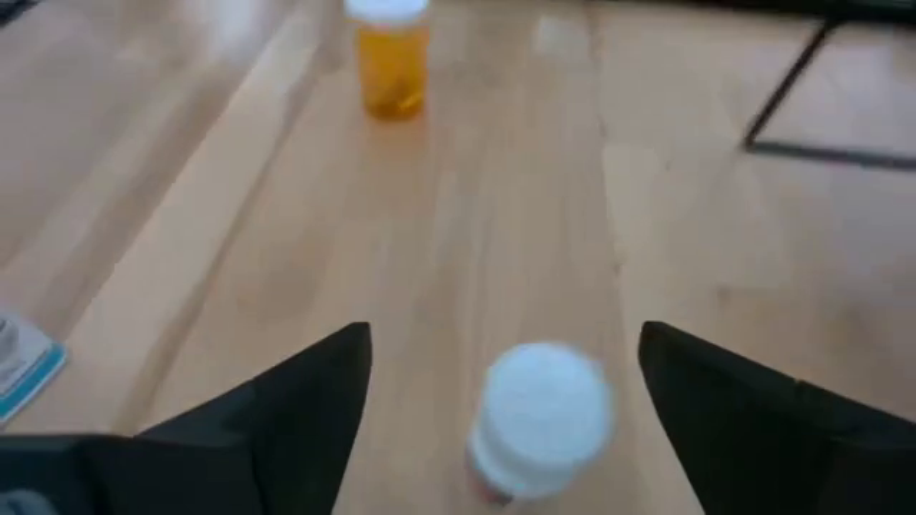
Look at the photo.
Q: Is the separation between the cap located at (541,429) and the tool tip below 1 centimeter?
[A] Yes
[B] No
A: B
